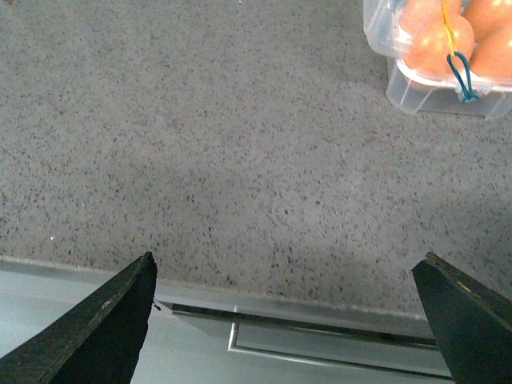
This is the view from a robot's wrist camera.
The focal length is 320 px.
The approach-axis offset between the TCP and the egg at pixel <486, 15> is 191 millimeters.
Measured sideways from the fingers, the position of the egg at pixel <486, 15> is 161 millimeters to the right.
